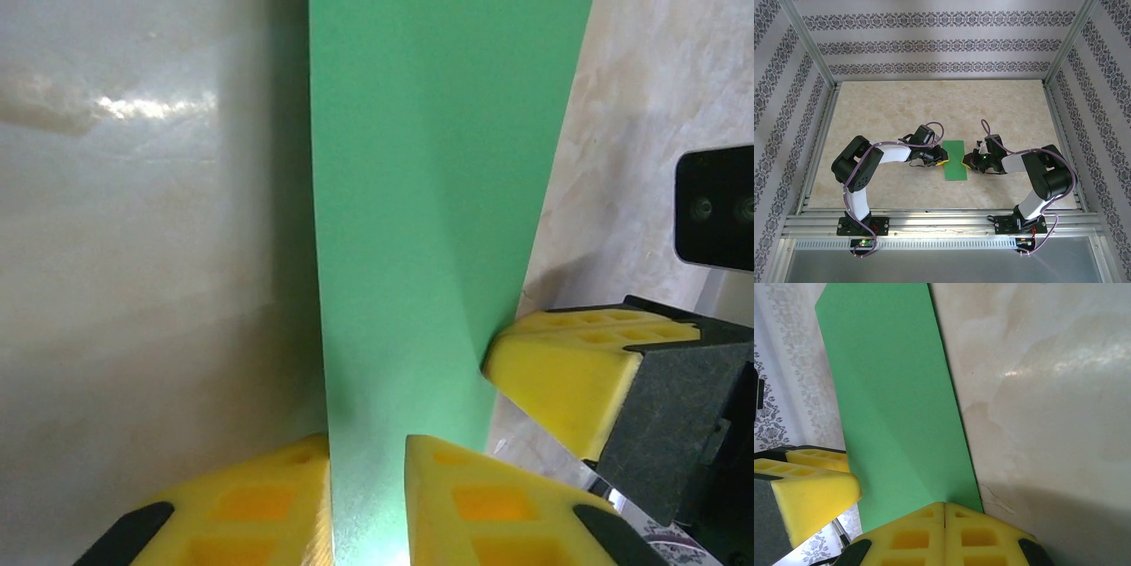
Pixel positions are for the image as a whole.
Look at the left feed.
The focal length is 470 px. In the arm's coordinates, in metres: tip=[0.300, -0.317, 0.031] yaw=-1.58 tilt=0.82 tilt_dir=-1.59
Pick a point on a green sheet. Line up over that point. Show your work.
Green sheet: at (430, 212)
Going straight down, the gripper lands at: (329, 424)
Offset right in the picture ≈ 0.031 m
Offset up in the picture ≈ 0.041 m
Picture right, in the arm's axes = (cos(yaw), sin(yaw)) = (cos(-1.58), sin(-1.58)) = (-0.009, -1.000)
Picture up, in the arm's axes = (-sin(yaw), cos(yaw)) = (1.000, -0.009)
Move = offset right × picture right + offset up × picture up = 0.031 × (-0.009, -1.000) + 0.041 × (1.000, -0.009) = (0.041, -0.031) m
Goal = tip + move = (0.300, -0.317) + (0.041, -0.031) = (0.341, -0.348) m
Length of the move = √(0.041² + (-0.031)²) = 0.051 m
Lined up before moving (within 0.02 m)? 0.051 ≥ 0.02, so no
